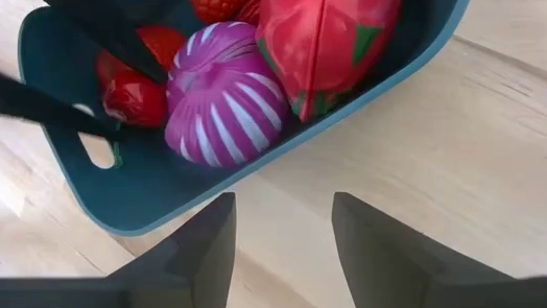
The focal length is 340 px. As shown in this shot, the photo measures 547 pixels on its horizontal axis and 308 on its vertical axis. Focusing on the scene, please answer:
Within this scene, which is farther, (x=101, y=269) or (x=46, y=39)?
(x=101, y=269)

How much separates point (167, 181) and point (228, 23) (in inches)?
2.93

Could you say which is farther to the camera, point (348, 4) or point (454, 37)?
point (454, 37)

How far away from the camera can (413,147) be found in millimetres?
140

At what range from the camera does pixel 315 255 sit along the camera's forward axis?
0.533 ft

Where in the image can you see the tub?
[427, 32]

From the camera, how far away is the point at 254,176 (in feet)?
0.554

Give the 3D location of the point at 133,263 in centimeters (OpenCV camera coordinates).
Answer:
(-2.6, 2.0, 6.1)

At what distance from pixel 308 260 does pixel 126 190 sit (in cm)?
9.0

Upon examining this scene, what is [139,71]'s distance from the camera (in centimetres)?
13.1

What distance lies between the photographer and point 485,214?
13.4 cm

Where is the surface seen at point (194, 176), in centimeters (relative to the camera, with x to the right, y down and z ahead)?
(-3.6, 1.0, 15.3)

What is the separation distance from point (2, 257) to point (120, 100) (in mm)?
233

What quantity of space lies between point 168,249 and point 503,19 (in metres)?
0.136

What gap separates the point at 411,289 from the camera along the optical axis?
0.065m

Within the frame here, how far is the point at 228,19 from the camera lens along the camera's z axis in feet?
0.478

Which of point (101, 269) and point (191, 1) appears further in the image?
point (101, 269)

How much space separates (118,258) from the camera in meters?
0.214
